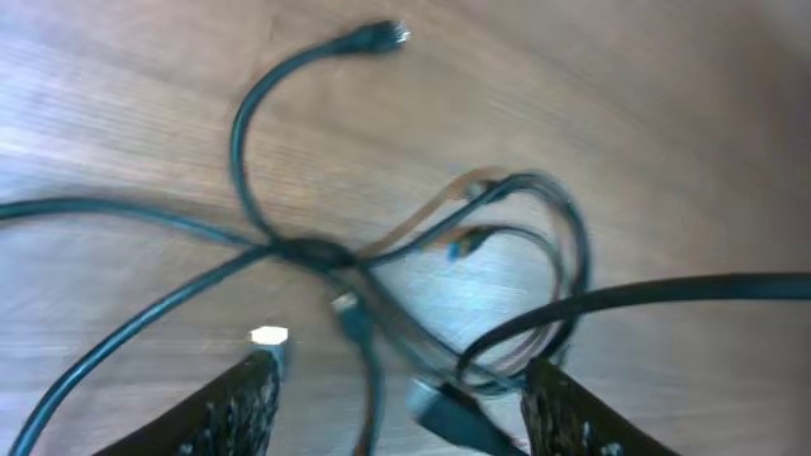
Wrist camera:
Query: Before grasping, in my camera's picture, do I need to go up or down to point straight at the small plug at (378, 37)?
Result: In my own camera frame, to point at the small plug at (378, 37) I have to go up.
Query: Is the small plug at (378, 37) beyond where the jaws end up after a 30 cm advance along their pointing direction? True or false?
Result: False
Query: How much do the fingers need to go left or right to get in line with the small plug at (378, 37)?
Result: To line the gripper up with the small plug at (378, 37), it needs to move 1.6 cm to the left.
